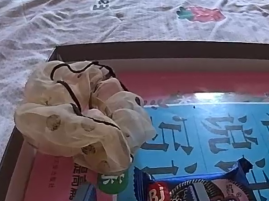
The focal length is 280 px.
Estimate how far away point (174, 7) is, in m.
0.388
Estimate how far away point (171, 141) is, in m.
0.197
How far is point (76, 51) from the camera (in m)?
0.253
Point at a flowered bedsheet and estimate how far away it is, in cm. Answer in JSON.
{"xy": [13, 25], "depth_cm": 32.8}
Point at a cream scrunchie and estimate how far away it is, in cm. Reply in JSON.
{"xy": [76, 120], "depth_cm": 13.6}
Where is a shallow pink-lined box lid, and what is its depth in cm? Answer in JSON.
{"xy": [239, 66], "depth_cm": 26.4}
